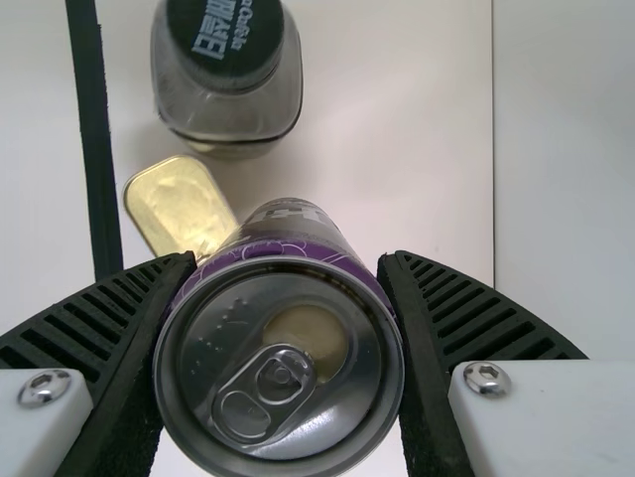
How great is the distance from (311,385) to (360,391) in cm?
1.2

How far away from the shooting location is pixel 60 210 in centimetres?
26.9

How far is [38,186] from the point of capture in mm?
265

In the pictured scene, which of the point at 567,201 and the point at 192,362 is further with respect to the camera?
the point at 567,201

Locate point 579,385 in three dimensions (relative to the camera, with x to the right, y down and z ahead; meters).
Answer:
(0.041, 0.023, 0.061)

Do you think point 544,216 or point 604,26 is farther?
point 544,216

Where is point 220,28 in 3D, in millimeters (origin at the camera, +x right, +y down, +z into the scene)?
(-32, -68, 126)

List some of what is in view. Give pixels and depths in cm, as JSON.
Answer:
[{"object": "can", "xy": [239, 352], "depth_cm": 8.3}, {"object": "bottle", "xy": [229, 110], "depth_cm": 15.9}, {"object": "table", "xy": [397, 149], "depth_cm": 31.4}, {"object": "tin", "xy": [177, 199], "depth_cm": 23.8}, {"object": "pale panel", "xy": [566, 199], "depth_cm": 26.9}]

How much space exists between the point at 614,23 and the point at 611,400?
26.0 cm

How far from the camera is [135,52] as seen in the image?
0.885ft

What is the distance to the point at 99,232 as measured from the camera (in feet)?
0.901

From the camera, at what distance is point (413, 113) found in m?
0.314

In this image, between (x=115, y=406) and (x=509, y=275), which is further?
(x=509, y=275)

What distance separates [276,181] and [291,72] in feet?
0.447

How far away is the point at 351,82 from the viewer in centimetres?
30.2

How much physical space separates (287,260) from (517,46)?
0.310 meters

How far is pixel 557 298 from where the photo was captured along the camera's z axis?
0.284 metres

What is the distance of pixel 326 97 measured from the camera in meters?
0.299
